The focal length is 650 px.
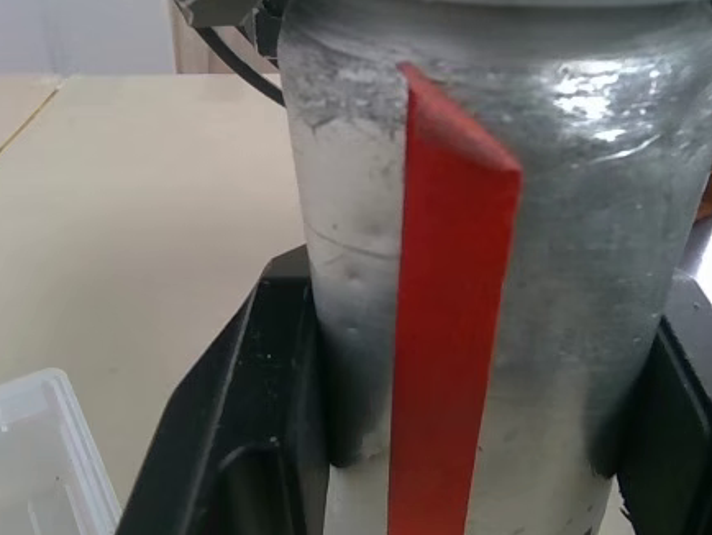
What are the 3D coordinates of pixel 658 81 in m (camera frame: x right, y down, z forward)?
(0.026, -0.016, 0.054)

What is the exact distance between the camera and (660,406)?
6.8 cm

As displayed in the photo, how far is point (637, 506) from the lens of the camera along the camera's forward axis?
0.07m

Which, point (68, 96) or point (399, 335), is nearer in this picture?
point (399, 335)

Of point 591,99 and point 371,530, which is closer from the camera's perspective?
point 591,99

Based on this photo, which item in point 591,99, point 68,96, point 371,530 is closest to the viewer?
point 591,99

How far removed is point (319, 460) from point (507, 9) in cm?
5.1

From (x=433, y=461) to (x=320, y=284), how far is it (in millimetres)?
22

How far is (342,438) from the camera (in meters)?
0.08

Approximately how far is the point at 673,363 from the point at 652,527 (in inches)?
0.78

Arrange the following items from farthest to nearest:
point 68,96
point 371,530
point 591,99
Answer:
point 68,96
point 371,530
point 591,99

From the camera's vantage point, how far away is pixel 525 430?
0.222 ft

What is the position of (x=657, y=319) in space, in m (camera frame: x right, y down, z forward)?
(0.032, 0.006, 0.067)

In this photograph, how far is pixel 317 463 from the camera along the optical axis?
0.07 metres

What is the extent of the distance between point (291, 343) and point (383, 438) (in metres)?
0.02

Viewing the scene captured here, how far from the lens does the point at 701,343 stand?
0.07m

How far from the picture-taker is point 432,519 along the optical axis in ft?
0.24

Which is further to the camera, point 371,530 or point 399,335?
point 371,530

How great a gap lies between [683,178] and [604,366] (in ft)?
0.07

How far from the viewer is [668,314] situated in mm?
71

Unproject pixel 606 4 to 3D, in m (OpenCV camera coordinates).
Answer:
(0.020, -0.021, 0.050)

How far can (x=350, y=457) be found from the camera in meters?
0.08
